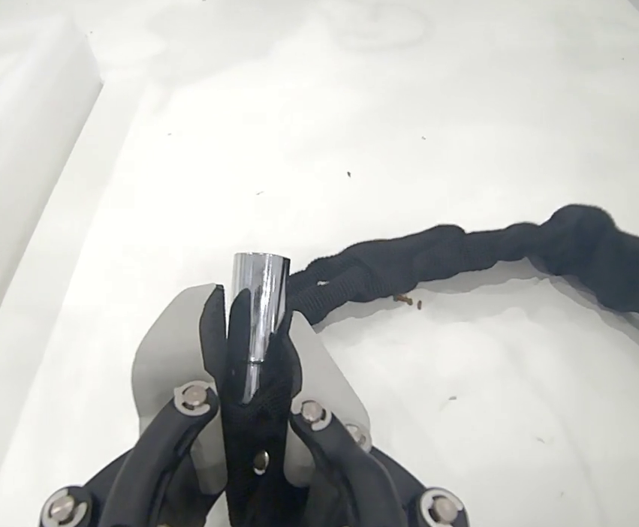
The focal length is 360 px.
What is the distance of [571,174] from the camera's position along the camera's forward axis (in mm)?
202

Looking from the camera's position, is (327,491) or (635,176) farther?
(635,176)

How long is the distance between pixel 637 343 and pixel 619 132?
13.2 centimetres

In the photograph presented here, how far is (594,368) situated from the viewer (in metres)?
0.141

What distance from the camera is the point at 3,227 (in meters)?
0.154

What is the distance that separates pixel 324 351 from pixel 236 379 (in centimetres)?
2.8

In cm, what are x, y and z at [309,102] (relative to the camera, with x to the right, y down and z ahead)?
(-0.7, -9.6, 23.4)

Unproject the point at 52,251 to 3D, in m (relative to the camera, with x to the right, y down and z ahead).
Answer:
(-0.136, -0.009, 0.167)

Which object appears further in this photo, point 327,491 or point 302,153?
point 302,153

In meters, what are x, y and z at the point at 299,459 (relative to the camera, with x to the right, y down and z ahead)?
(-0.004, 0.048, 0.083)

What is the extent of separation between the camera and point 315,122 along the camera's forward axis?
0.223m

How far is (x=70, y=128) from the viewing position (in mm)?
211

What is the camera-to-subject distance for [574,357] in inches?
5.66

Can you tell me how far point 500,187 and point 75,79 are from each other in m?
0.255

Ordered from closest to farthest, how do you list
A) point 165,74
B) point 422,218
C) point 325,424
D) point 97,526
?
point 97,526, point 325,424, point 422,218, point 165,74

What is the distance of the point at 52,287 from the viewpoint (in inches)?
6.08

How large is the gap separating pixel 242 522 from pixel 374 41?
0.970 ft

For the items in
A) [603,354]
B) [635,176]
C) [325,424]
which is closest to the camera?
[325,424]

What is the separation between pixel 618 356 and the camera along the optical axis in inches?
5.68

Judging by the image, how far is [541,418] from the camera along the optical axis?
0.426 ft

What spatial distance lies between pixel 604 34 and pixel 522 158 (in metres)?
0.162

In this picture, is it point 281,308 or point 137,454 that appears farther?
point 281,308

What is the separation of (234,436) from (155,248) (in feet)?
0.352
